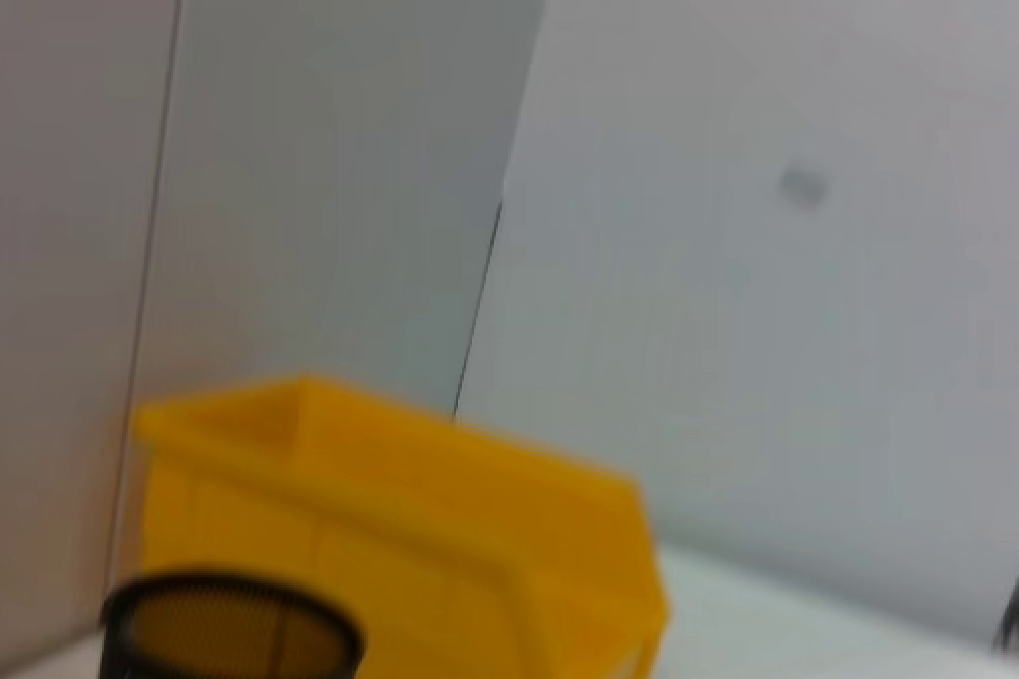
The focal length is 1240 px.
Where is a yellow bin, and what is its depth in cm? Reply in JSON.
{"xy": [491, 560], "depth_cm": 46.4}
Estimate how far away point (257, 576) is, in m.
0.43
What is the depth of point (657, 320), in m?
0.87
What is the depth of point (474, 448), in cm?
60.3
